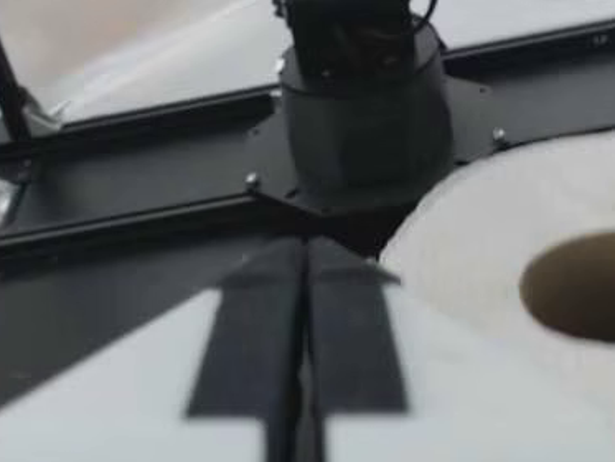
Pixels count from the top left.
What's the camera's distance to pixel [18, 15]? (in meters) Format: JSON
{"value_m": 1.035}

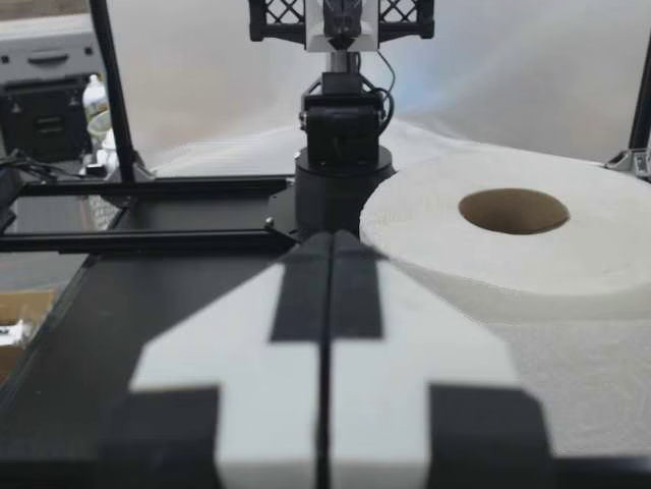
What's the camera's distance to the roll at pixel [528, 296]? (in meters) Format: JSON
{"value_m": 0.215}

